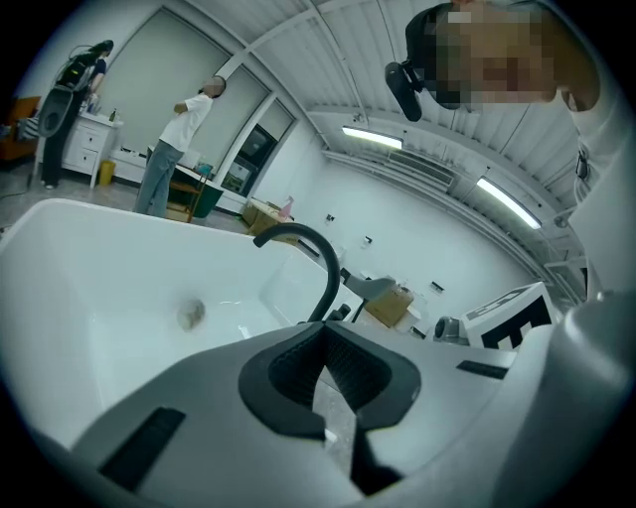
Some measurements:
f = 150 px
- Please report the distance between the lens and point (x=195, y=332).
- Roughly 55.4 cm
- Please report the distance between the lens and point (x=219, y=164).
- Roughly 218.0 cm
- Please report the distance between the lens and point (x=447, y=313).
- Roughly 234.9 cm
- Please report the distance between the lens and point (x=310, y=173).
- Roughly 373.4 cm
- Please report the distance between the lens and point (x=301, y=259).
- Roughly 117.7 cm
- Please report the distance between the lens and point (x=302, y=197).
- Roughly 401.5 cm
